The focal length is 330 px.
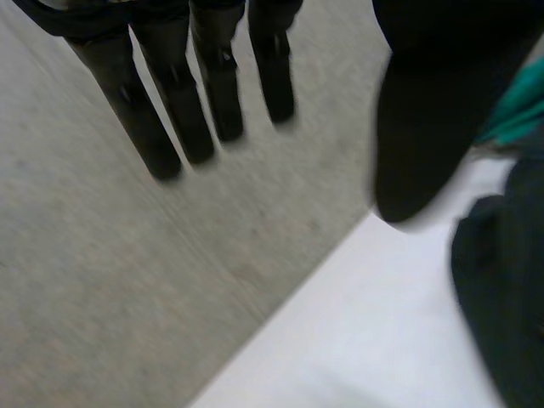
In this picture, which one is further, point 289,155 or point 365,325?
point 289,155

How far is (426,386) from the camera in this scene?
0.999 ft

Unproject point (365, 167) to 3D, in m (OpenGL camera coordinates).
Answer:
(0.223, 0.096, -0.802)

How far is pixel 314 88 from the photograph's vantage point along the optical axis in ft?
2.532

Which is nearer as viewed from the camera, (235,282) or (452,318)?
(452,318)

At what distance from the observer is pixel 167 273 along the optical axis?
0.594 m

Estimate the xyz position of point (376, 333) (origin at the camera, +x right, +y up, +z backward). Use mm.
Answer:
(127, -156, -409)

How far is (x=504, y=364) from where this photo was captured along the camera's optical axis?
0.251 metres

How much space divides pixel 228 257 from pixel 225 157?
7.73 inches

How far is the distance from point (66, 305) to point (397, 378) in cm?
49.4

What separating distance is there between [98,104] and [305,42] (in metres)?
0.478

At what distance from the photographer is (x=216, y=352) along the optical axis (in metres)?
0.610

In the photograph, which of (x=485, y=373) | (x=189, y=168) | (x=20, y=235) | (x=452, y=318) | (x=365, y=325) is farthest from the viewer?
(x=189, y=168)

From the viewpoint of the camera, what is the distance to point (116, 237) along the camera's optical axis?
0.569 metres

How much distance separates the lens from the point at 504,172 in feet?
1.718

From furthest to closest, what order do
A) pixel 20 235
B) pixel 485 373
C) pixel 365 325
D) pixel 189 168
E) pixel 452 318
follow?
pixel 189 168 > pixel 20 235 > pixel 365 325 > pixel 452 318 > pixel 485 373

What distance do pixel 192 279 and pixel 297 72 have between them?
1.660 ft

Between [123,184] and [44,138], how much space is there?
14.2 cm

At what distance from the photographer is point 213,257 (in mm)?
631

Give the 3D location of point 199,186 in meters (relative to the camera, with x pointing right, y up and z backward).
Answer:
(-0.140, 0.039, -0.638)

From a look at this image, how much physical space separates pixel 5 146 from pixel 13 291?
0.227 meters

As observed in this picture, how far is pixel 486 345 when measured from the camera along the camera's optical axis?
0.899 feet

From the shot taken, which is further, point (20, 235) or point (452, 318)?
point (20, 235)
